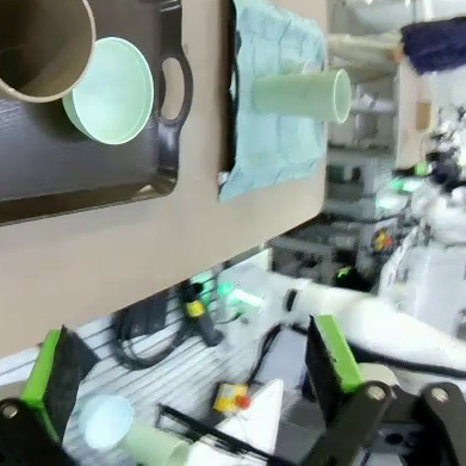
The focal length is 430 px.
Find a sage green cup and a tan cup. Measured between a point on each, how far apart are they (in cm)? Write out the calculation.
Sage green cup: at (315, 95), depth ≈ 65.8 cm
Tan cup: at (19, 43), depth ≈ 33.8 cm
Difference in the image plane ≈ 35.8 cm
Depth difference = 65.8 - 33.8 = 32.0 cm
Straight-line distance = sqrt(difference in the image plane^2 + depth difference^2) = sqrt(35.8^2 + 32.0^2) = 48.0 cm
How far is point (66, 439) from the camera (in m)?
0.698
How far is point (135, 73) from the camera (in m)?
0.466
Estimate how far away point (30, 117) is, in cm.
42.9
